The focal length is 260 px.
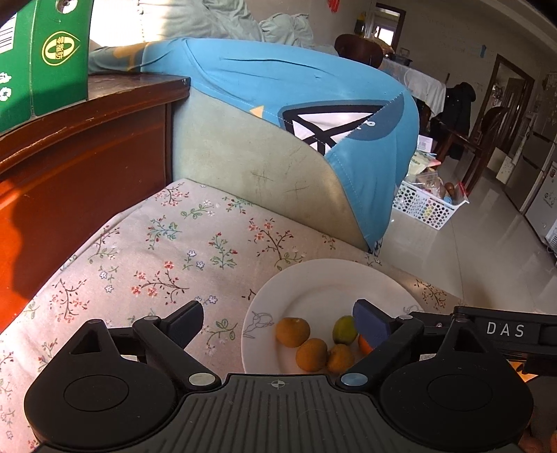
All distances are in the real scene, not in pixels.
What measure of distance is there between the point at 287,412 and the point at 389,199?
0.282 m

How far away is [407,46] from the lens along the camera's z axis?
9.657 ft

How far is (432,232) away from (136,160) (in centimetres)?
122.1

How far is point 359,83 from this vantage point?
22.4 cm

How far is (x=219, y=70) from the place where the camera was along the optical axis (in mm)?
267

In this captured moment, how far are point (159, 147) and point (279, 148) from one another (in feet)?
0.559

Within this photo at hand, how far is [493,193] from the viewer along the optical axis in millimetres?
2083

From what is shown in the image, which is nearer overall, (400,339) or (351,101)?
(400,339)

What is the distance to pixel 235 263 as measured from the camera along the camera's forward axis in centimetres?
28.1

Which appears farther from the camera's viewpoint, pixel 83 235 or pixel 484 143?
pixel 484 143

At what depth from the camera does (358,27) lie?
6.447 feet

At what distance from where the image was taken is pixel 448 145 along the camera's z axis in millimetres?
1491

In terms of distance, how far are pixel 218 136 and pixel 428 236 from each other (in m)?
1.081

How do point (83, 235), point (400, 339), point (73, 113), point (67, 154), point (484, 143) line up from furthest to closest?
1. point (484, 143)
2. point (83, 235)
3. point (67, 154)
4. point (73, 113)
5. point (400, 339)

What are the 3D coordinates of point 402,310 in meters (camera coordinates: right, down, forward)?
(0.136, 0.077, 0.259)

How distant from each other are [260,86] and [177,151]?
170mm

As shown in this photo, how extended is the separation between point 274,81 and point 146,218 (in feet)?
0.748

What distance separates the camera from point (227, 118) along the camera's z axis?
0.300 metres

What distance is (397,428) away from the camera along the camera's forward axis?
0.039 metres

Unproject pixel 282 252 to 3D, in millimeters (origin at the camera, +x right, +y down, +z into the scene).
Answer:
(3, 13, 302)

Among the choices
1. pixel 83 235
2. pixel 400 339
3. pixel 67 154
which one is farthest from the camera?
pixel 83 235

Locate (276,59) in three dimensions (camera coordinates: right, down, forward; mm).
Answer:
(-3, -199, 236)
